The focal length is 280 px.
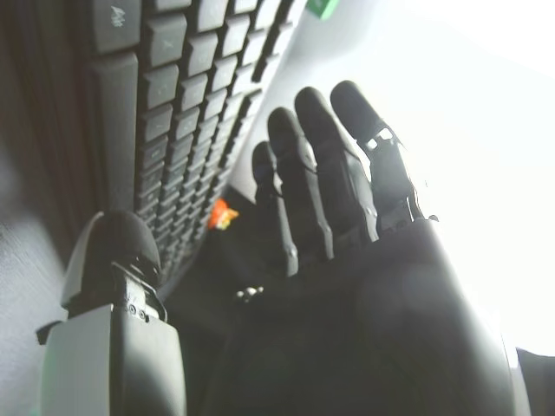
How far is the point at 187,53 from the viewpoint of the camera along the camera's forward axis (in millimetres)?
115

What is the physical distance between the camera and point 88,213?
14.2cm

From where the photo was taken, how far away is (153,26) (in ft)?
0.299
